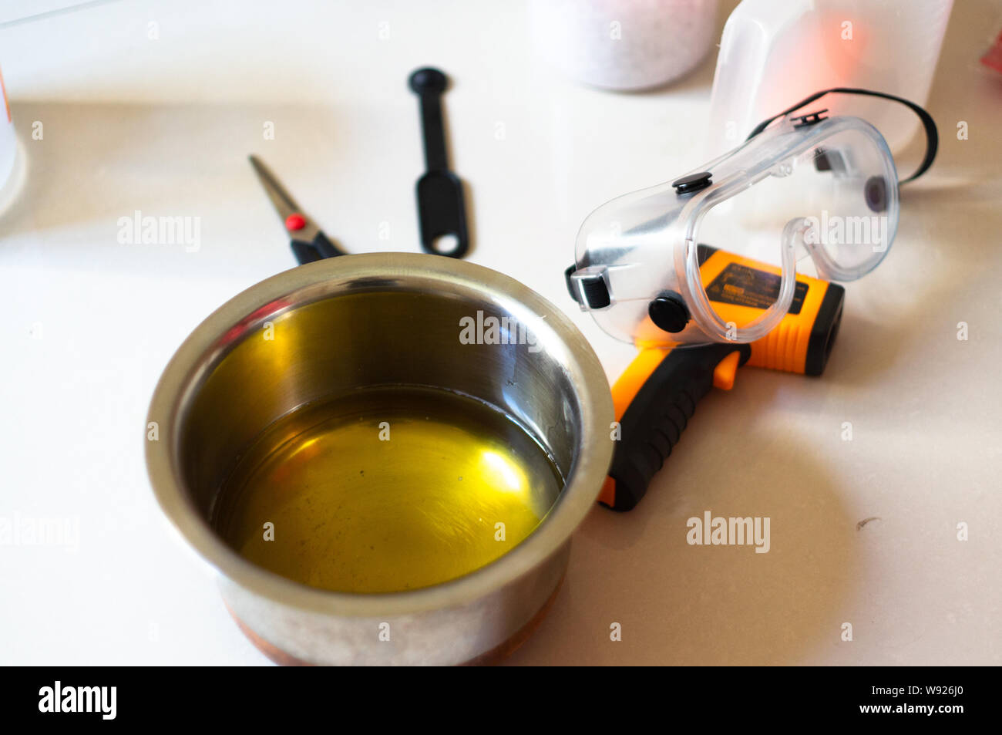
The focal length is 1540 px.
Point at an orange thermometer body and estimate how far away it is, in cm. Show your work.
Pixel: (712, 365)
Edge pixels: (598, 497), (808, 277)
Size in the image = √((808 − 598)² + (497 − 277)²) = 304 px
Real size ≈ 13.3 cm
Depth = focal length × real size ÷ size in the image = 1540 × 13.3 ÷ 304 = 67.4 cm
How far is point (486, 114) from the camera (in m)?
0.83
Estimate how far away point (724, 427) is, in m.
0.68
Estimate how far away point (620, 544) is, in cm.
63.9
